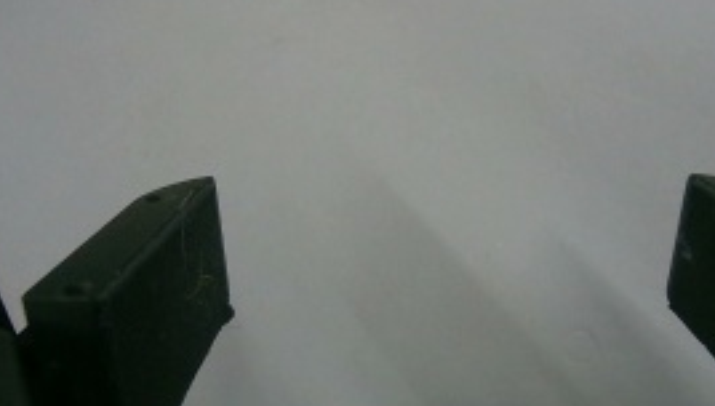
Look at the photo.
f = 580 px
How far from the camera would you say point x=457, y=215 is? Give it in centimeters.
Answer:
13.7 centimeters.
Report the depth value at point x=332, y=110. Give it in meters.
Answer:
Estimated at 0.162 meters.
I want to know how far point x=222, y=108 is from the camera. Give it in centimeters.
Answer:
The camera is 17.2 centimeters from point x=222, y=108.
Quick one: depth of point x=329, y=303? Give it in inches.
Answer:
Point x=329, y=303 sits about 5.3 inches away.
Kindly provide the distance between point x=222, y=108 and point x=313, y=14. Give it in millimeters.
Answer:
About 40 millimeters, straight-line.
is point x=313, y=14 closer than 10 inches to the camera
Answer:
Yes.
